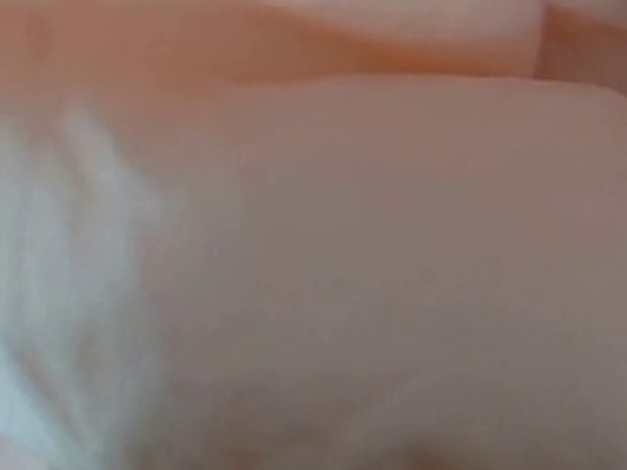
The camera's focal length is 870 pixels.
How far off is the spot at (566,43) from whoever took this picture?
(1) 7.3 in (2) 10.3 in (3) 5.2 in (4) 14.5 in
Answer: 3
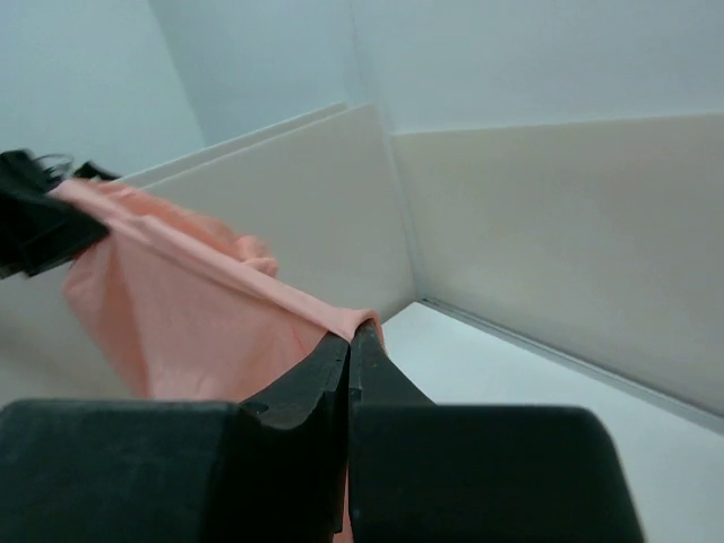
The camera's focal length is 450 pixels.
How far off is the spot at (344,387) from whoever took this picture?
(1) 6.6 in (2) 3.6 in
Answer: 2
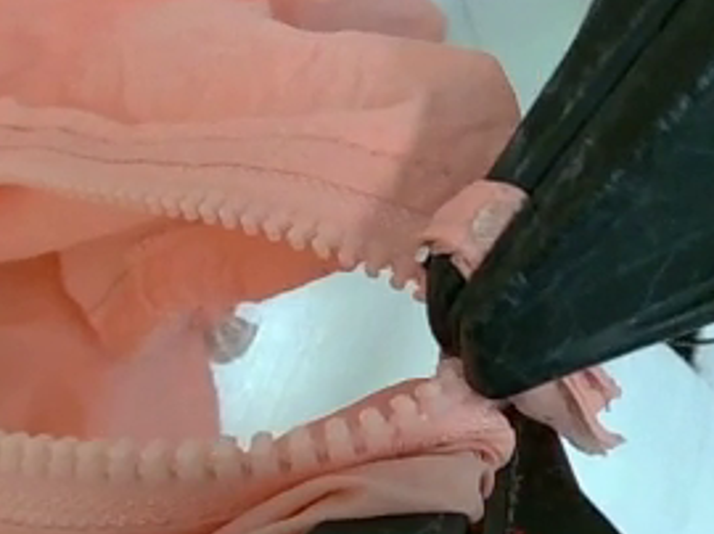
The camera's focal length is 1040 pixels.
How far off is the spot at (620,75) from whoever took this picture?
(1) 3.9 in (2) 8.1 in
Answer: 1
